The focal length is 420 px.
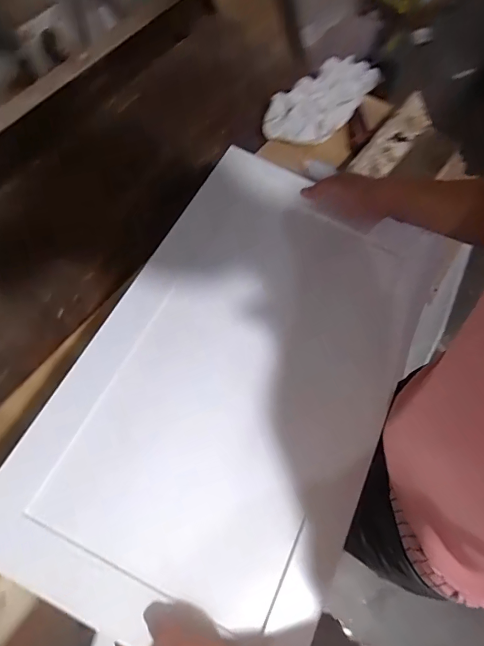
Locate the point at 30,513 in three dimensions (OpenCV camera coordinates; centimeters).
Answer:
(-23.4, 21.0, 46.7)

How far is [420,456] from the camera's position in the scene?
372mm

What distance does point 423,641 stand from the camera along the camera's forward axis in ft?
3.956

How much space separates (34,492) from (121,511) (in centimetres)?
9.8

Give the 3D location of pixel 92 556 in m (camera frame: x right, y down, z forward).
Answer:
(-0.161, 0.251, 0.455)

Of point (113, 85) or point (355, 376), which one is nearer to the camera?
point (355, 376)

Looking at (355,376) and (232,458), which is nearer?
(232,458)

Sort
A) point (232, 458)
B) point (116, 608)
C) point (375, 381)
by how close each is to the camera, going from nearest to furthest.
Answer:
point (116, 608) < point (232, 458) < point (375, 381)

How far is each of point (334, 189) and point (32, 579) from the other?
0.635 metres

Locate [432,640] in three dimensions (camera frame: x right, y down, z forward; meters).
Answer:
(0.543, 0.903, 1.206)

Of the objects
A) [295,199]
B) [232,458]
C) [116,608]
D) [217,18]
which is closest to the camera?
[116,608]

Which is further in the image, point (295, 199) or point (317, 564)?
point (295, 199)

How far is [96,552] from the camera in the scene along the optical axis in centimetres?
45.6

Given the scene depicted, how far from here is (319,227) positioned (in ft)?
2.130

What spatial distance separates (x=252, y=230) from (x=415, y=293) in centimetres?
26.3

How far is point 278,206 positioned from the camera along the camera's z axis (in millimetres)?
669

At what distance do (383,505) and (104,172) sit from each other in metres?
0.843

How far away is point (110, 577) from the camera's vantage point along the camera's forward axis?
0.449 meters

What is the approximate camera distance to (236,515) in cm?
49.9

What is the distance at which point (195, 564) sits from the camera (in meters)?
0.468

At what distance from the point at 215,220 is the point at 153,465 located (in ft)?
1.187

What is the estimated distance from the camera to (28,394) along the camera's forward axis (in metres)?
0.674

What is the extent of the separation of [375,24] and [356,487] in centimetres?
212.4
